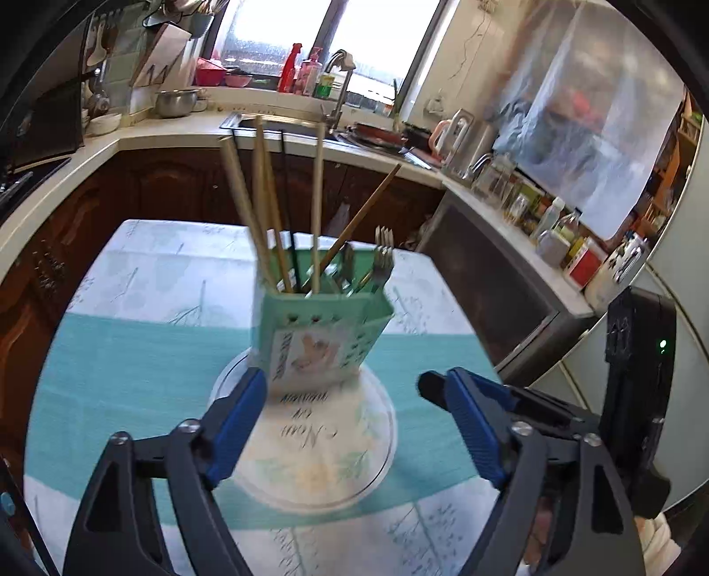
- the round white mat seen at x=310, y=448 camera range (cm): 26.8
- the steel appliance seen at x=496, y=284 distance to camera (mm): 767
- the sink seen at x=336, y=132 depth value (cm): 108.0
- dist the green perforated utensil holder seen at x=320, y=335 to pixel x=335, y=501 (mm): 182
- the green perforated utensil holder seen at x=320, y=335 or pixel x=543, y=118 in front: green perforated utensil holder seen at x=320, y=335
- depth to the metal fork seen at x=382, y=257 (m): 0.283
